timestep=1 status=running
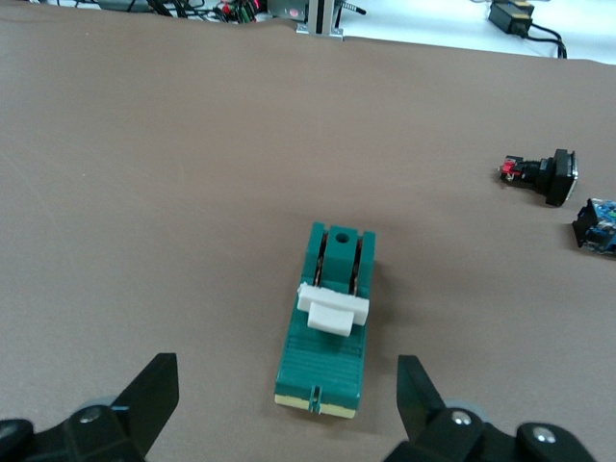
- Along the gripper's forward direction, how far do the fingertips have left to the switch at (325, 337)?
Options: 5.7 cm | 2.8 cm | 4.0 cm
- 4.0 cm
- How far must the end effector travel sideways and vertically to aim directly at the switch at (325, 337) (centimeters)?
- 1.8 cm to the right / 0.3 cm up
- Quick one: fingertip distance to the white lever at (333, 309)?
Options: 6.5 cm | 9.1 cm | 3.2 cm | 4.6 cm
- 4.6 cm
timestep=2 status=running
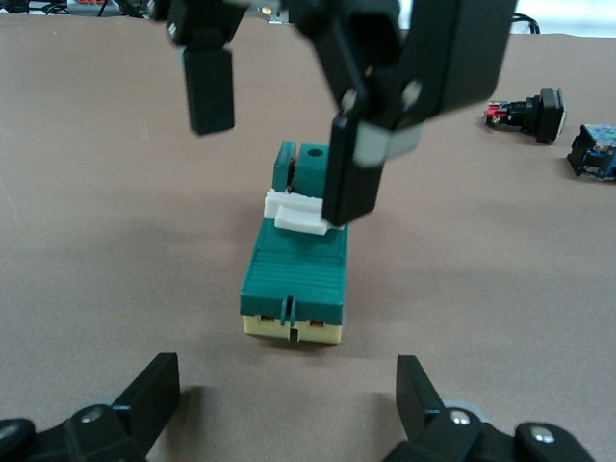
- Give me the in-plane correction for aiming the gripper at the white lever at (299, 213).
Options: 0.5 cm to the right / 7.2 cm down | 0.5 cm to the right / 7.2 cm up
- 0.5 cm to the right / 7.2 cm up
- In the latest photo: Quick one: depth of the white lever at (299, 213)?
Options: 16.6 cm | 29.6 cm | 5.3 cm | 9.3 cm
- 16.6 cm
